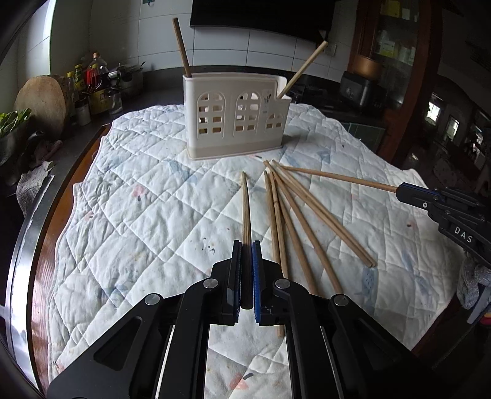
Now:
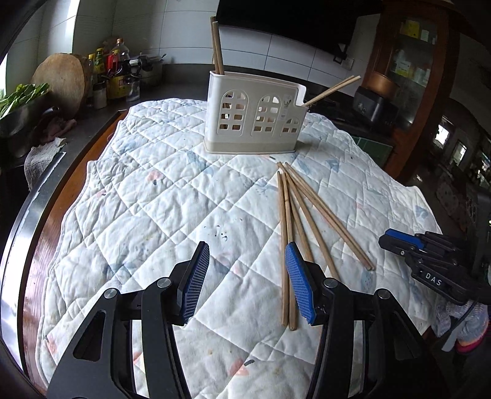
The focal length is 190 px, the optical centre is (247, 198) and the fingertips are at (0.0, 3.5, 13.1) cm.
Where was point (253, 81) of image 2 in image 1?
[228, 79]
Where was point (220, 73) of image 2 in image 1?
[191, 77]
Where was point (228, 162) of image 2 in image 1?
[212, 168]
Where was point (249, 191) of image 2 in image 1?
[235, 196]
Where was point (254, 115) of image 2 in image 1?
[234, 114]
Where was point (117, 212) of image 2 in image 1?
[105, 234]
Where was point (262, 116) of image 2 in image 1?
[243, 115]
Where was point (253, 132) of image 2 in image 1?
[234, 132]
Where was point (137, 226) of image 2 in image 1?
[124, 247]
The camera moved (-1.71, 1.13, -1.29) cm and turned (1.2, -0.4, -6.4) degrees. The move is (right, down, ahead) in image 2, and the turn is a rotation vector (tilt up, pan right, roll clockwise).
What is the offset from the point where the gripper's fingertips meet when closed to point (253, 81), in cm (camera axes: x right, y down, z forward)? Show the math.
In image 1: (228, 79)
Lens distortion: too large to triangulate
Depth by eye ≈ 25.4 cm
Right of the camera ≈ 0.9 cm
Down from the camera ≈ -18.2 cm
Offset = (right, down, depth) − fingertips = (0.9, -18.2, 25.4) − (0.0, 3.5, 13.1) = (0.9, -21.7, 12.3) cm
If I closed now, would that point be between the fingertips? no
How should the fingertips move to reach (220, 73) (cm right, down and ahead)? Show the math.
In image 1: (191, 77)
Lens distortion: too large to triangulate
Depth by eye ≈ 23.7 cm
Right of the camera ≈ -4.1 cm
Down from the camera ≈ -18.6 cm
Offset = (right, down, depth) − fingertips = (-4.1, -18.6, 23.7) − (0.0, 3.5, 13.1) = (-4.1, -22.1, 10.6) cm
If I closed now, would that point be between the fingertips? no
